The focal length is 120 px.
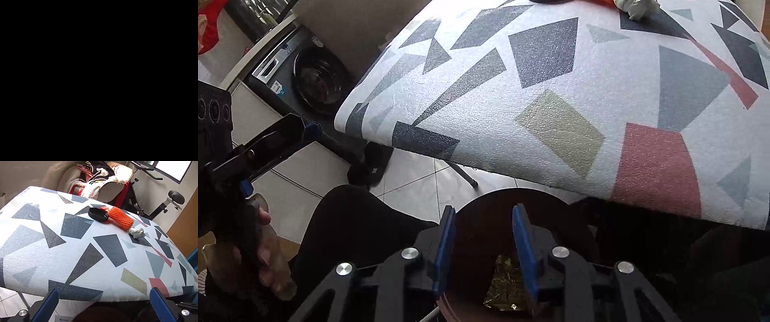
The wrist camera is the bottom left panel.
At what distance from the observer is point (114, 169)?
3.948ft

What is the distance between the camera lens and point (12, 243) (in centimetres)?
24.1

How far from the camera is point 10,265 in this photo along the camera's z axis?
0.649ft

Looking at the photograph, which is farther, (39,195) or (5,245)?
(39,195)

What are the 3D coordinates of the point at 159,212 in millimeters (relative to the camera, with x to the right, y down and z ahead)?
(662, -345, 1142)

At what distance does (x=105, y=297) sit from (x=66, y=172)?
1.290m

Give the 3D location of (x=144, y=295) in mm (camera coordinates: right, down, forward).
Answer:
(122, 143, 270)

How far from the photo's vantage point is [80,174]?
1092mm

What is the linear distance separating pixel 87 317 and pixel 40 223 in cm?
36.9

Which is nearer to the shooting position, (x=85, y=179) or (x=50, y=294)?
(x=50, y=294)

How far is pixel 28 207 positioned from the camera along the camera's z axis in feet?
1.270

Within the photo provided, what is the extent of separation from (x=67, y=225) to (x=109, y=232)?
0.159 m

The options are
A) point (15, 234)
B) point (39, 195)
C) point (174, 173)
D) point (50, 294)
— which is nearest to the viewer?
point (50, 294)

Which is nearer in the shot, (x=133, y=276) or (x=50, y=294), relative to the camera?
(x=50, y=294)

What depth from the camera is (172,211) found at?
123.1 cm

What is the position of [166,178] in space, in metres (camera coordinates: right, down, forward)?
(0.872, -0.876, 1.188)

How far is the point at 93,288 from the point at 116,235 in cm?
25.2

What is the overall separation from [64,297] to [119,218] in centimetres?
37.6

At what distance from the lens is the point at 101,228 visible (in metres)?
0.442

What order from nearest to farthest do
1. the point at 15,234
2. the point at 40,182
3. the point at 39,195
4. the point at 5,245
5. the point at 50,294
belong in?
1. the point at 50,294
2. the point at 5,245
3. the point at 15,234
4. the point at 39,195
5. the point at 40,182

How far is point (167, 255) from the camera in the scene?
485 millimetres

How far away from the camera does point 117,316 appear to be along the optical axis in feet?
1.189

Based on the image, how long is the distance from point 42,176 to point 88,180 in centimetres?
49.8
